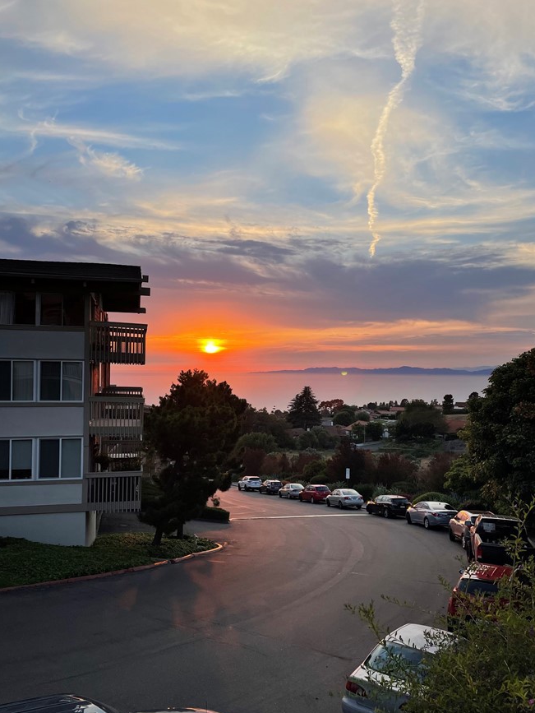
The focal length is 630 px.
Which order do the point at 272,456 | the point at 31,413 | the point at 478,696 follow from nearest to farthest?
the point at 478,696, the point at 31,413, the point at 272,456

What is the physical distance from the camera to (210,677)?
1049 centimetres

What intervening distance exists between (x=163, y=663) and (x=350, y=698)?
13.9 feet

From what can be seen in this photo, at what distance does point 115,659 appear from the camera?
1147cm

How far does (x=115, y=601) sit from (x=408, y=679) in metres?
12.9

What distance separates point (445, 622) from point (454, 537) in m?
23.3

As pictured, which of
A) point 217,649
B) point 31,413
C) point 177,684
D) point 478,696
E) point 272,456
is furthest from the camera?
point 272,456

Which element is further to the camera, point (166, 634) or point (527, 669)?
point (166, 634)

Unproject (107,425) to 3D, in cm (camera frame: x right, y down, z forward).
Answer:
(-596, 258, 2357)

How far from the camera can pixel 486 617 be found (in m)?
4.75

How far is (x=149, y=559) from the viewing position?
827 inches

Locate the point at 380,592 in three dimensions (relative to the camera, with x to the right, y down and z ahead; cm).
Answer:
(306, 636, 1694)

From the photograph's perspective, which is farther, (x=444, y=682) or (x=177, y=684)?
(x=177, y=684)

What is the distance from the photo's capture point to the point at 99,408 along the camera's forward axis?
23.6 m

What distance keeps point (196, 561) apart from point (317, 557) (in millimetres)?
4319

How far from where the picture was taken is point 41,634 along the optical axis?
1313 cm

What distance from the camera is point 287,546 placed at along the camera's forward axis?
25407mm

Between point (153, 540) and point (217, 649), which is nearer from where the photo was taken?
point (217, 649)

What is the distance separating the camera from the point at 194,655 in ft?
38.4

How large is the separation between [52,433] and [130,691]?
46.4 ft

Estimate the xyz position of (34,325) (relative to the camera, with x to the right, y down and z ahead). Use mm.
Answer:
(-8279, -1099, 22657)

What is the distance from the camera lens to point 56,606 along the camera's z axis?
603 inches

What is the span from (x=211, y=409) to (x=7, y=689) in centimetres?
1457
